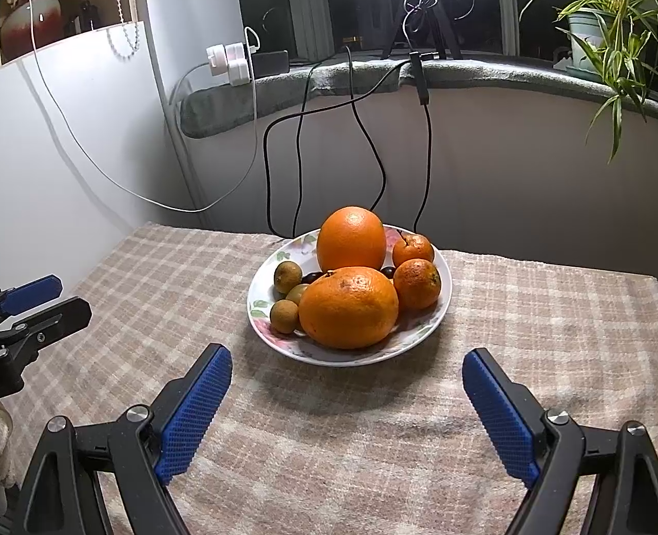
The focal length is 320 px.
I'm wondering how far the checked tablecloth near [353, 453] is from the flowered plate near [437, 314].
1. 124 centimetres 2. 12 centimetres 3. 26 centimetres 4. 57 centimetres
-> 2.
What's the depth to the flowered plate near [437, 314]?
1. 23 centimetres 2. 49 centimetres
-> 1.
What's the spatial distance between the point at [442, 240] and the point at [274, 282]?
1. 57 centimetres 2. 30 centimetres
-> 2.
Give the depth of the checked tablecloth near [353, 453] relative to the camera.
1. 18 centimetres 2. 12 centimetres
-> 1.
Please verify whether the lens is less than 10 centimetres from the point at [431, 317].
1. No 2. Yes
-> 1.
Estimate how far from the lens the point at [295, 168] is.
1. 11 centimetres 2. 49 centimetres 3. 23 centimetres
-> 2.
